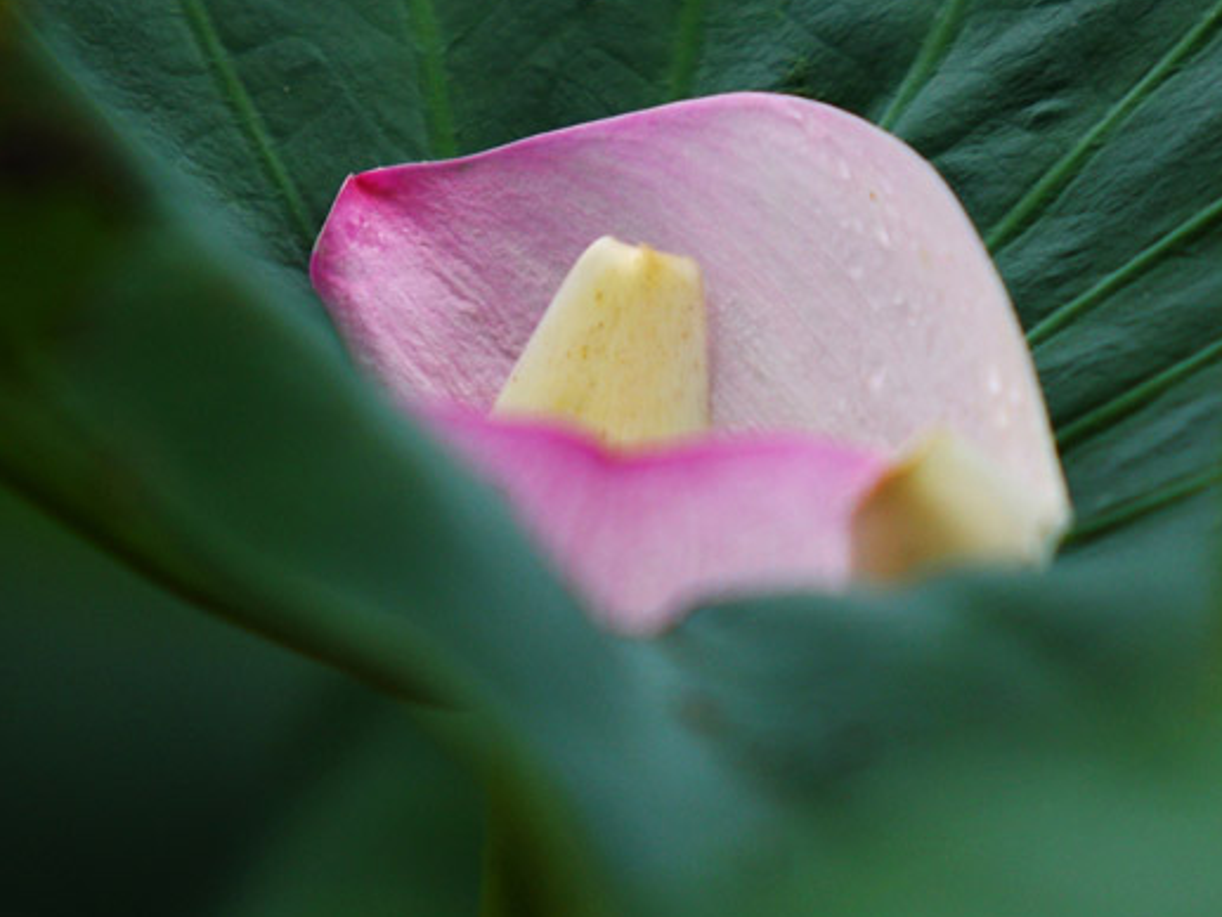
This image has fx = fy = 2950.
- depth reading for the pink lotus petal at (x=767, y=249): 339 millimeters.
